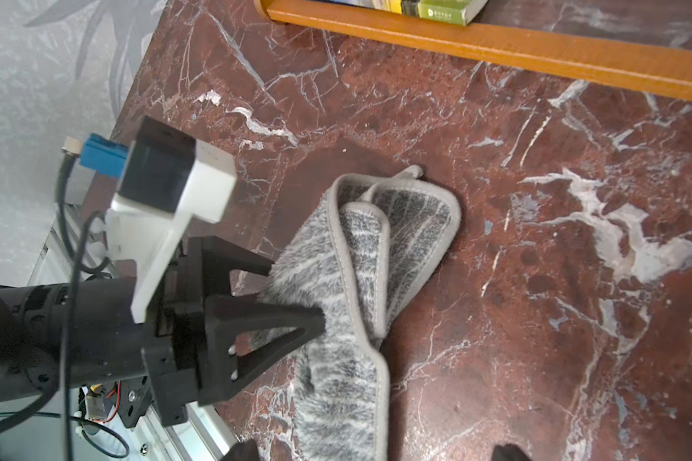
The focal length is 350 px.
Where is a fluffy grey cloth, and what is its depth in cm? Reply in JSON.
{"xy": [360, 258], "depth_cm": 21.3}
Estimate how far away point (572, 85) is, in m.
0.209
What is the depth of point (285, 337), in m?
0.226
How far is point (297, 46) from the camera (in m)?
0.345
